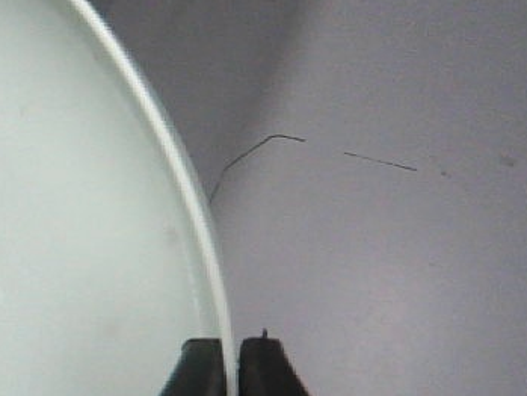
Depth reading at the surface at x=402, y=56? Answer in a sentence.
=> In camera coordinates, the surface at x=402, y=56 has a depth of 5.5 feet.
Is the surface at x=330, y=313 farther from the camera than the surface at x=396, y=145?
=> no
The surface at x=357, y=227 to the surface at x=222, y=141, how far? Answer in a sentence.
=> Measured point to point, the surface at x=357, y=227 and the surface at x=222, y=141 are 1.1 feet apart.
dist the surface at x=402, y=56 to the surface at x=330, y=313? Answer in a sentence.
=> The Euclidean distance from the surface at x=402, y=56 to the surface at x=330, y=313 measures 2.2 feet.
